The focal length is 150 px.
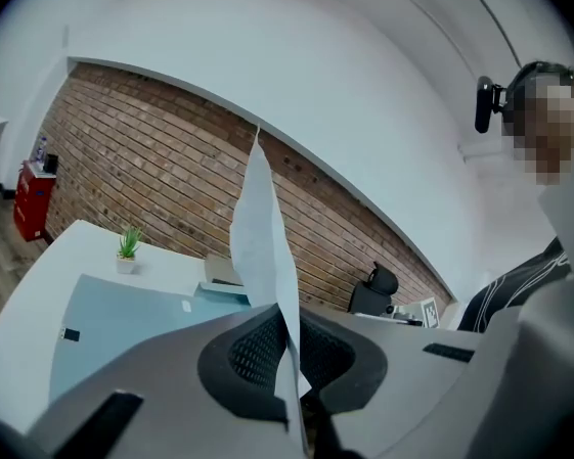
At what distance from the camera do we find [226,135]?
0.679 metres

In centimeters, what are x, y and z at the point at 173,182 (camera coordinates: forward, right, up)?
(64.6, -56.4, 23.5)

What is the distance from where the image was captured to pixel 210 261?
53.3 cm

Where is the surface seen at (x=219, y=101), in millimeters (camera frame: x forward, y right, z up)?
(571, -317, 609)

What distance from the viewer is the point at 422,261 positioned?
1198 millimetres

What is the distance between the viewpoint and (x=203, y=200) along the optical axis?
2.296ft

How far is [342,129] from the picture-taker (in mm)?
680

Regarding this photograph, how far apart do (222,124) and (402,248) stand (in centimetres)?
150.3

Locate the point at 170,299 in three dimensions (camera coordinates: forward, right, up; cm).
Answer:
(30.7, -28.6, -17.3)

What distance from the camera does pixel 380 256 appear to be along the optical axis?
1030mm

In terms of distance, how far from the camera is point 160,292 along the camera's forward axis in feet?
0.986

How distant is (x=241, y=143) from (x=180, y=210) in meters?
0.457

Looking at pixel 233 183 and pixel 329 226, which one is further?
pixel 329 226

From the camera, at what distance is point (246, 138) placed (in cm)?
70.6

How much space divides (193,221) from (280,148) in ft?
1.913

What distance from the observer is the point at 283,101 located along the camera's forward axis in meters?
0.593

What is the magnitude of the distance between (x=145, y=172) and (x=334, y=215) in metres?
1.060

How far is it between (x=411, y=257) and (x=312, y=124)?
1318mm

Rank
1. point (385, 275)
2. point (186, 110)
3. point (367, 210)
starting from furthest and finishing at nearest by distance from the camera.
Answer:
point (367, 210) > point (385, 275) > point (186, 110)

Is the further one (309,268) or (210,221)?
(309,268)

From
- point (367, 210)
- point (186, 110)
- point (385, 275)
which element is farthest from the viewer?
point (367, 210)

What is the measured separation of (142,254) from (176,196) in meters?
0.390

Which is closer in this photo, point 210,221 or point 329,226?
point 210,221
